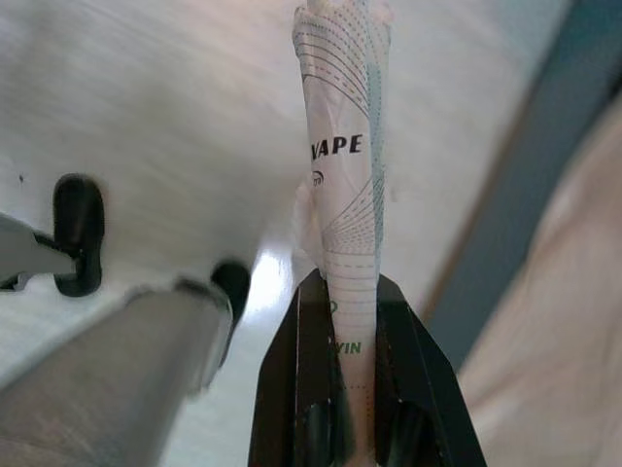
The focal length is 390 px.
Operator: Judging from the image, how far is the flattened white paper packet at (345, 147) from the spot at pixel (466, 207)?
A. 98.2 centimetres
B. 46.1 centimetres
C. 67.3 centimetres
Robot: C.
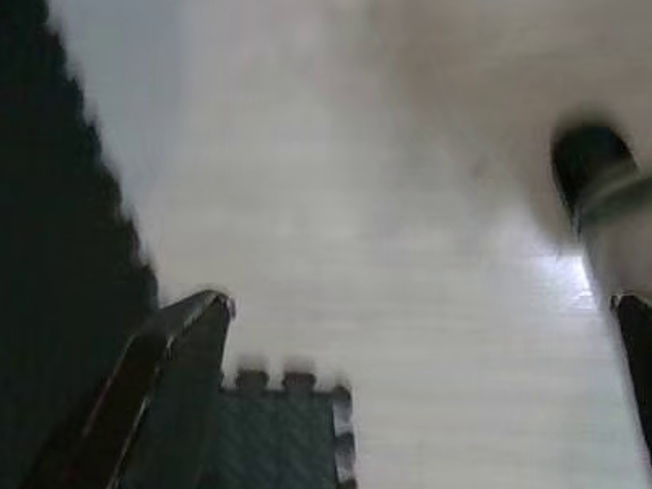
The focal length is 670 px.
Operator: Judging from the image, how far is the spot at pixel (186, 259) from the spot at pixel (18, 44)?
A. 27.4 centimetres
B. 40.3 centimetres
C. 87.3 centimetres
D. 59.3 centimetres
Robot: A.
